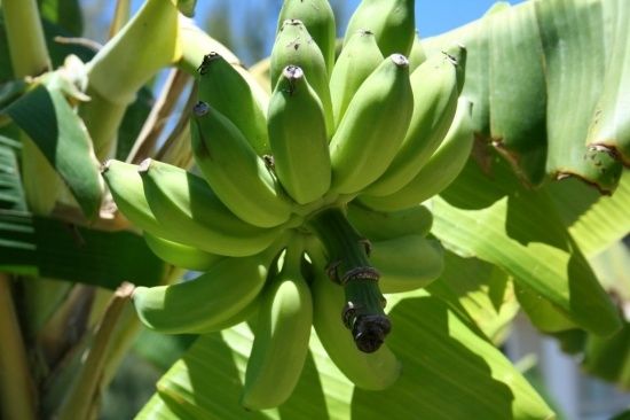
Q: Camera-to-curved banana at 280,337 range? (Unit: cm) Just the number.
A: 114.6
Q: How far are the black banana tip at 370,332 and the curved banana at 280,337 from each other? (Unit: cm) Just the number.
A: 16.5
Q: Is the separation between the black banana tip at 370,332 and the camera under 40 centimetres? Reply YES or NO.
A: NO.
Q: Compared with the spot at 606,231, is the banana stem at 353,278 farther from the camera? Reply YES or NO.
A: NO.
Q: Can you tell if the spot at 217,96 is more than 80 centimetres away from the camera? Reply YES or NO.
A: YES.
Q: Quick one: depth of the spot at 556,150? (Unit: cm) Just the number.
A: 133.7
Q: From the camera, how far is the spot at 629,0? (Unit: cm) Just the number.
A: 139.4
